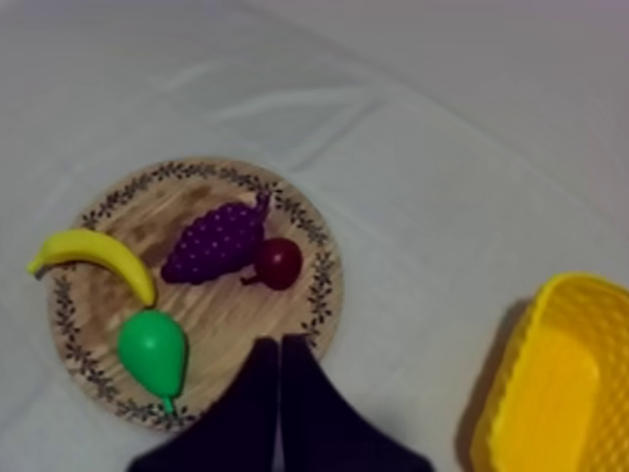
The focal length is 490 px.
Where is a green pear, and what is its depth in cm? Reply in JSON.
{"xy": [151, 338], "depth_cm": 39.6}
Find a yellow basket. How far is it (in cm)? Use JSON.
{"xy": [579, 398], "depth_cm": 43.1}
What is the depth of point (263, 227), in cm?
47.4
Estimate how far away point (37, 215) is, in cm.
51.2
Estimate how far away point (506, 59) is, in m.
0.539
